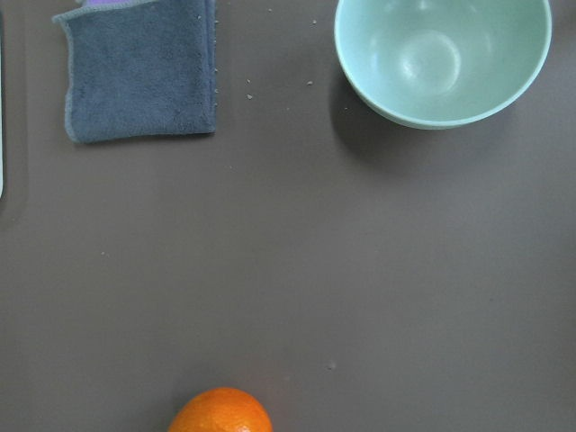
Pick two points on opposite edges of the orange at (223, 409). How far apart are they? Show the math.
True size ≈ 5.8 cm
Edges: (181, 409), (265, 409)
Size in the image = 265 - 181 = 84 px
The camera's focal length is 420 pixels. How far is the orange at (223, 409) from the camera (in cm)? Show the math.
Distance = focal length * true size / size in the image = 420 * 5.8 / 84 = 29.0 cm
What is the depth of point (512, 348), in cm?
29.5
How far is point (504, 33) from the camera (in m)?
0.29
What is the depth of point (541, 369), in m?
0.29
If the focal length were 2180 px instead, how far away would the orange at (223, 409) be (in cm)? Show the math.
Distance = focal length * true size / size in the image = 2180 * 5.8 / 84 = 150.5 cm
